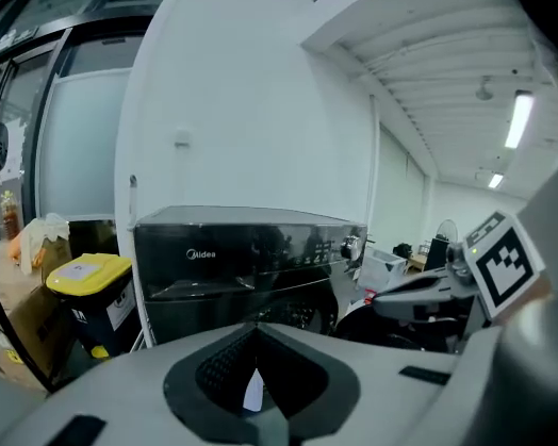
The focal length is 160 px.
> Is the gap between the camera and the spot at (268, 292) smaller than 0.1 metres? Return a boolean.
false
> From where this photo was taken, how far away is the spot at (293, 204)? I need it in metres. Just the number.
1.256
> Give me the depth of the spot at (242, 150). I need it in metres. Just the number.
0.979
